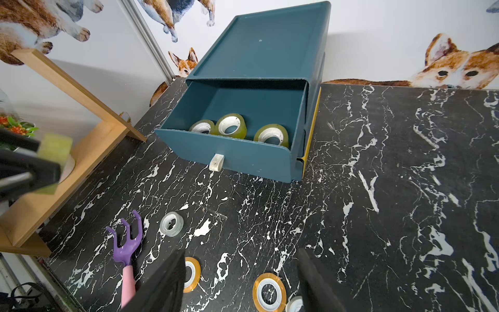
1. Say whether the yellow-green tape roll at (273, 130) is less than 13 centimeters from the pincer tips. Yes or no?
No.
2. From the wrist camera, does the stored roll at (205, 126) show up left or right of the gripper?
Easy: left.
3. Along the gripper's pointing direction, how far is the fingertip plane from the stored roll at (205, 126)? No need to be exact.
22 centimeters from the fingertips.
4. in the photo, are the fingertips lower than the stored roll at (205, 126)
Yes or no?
Yes.
